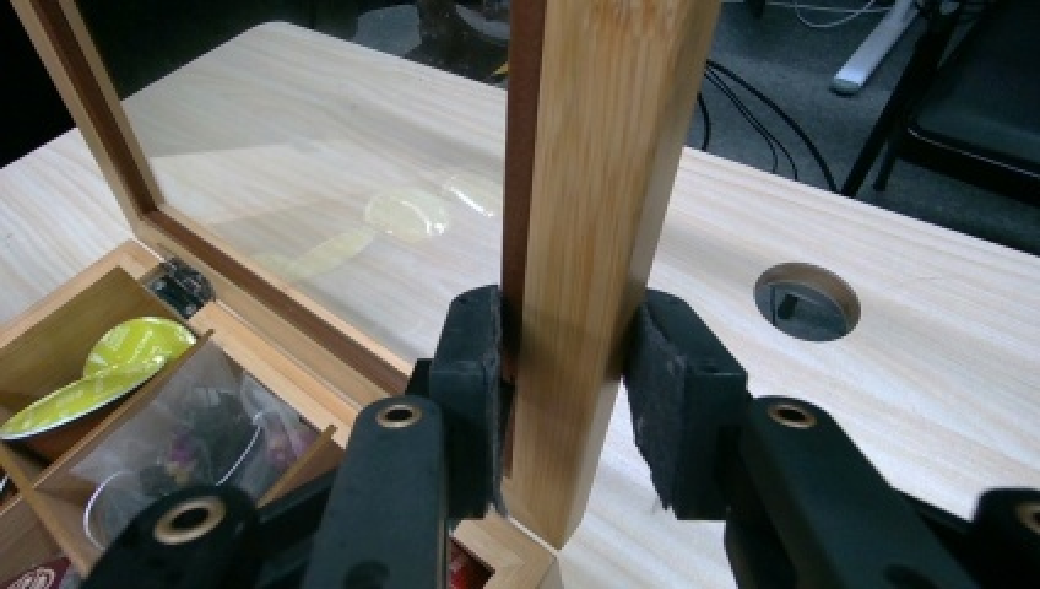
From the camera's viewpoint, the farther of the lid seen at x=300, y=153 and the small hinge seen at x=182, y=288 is the lid.
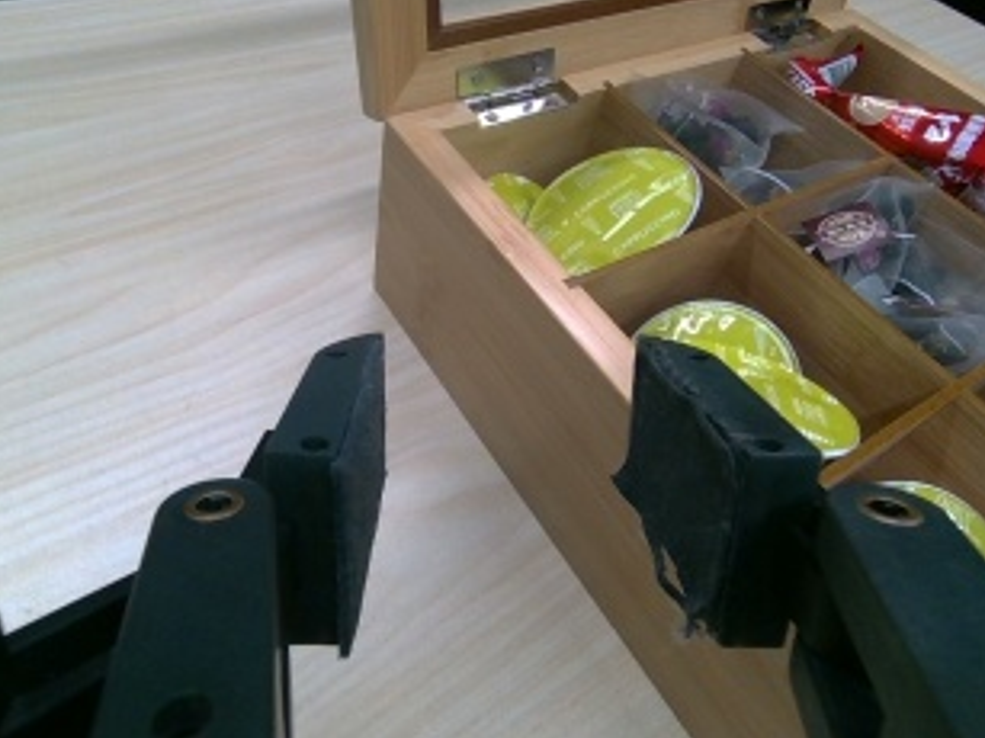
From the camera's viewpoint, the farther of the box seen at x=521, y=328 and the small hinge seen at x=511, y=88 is the small hinge.
